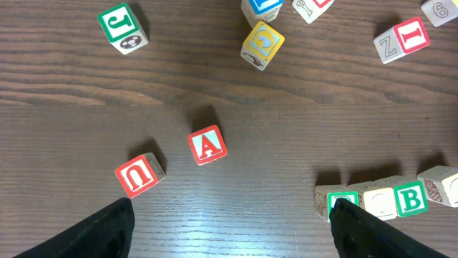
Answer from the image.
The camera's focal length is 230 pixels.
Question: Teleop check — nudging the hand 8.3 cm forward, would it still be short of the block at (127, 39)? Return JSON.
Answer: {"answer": true}

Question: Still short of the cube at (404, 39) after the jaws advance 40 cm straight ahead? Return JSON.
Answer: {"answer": false}

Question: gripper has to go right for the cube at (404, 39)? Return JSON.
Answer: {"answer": true}

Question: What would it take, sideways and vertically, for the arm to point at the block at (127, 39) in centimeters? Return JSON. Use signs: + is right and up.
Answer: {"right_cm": -9.8, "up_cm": 5.3}

